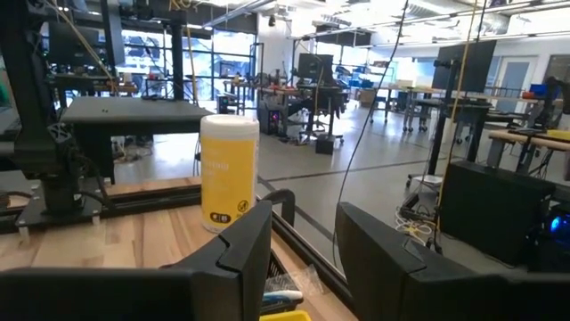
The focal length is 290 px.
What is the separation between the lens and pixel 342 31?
17.333 feet

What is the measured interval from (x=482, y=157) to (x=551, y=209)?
1.068 m

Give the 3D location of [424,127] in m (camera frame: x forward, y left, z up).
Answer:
(5.921, -2.904, 0.701)

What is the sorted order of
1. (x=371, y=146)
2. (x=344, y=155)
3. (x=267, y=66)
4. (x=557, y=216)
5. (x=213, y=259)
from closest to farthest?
1. (x=213, y=259)
2. (x=557, y=216)
3. (x=344, y=155)
4. (x=371, y=146)
5. (x=267, y=66)

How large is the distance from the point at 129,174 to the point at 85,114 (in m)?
2.351

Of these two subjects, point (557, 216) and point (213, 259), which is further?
point (557, 216)

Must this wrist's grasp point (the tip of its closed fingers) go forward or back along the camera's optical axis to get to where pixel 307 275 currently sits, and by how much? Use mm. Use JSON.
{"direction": "forward", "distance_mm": 342}

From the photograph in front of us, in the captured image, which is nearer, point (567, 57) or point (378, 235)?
point (378, 235)

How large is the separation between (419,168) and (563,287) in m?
4.306

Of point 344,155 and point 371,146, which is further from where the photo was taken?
point 371,146

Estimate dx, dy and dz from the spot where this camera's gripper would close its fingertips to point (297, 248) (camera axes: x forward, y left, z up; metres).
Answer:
(0.396, -0.013, -0.132)

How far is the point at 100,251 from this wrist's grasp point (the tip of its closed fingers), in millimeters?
490

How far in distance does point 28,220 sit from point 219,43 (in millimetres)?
5225

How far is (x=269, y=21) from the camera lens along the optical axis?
525.4 cm

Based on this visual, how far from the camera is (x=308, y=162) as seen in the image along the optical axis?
3.862 m

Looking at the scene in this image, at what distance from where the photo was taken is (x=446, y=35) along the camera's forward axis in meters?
5.150

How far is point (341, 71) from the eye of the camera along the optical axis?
17.292 ft

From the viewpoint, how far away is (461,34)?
5.080 m

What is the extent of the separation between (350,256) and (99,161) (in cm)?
95.9

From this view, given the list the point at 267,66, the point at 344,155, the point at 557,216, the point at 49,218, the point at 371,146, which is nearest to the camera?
the point at 49,218

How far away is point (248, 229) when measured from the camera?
0.078 meters

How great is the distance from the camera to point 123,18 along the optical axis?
3.397 ft

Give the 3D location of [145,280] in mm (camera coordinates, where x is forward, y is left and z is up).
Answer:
(34, 16, -14)

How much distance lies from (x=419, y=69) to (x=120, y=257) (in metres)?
5.642

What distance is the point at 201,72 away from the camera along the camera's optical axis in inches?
197.93

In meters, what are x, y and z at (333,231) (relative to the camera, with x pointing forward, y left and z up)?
(2.236, -0.388, -0.536)

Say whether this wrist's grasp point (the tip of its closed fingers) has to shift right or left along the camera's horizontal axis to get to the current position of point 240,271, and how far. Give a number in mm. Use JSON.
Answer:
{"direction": "left", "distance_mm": 19}
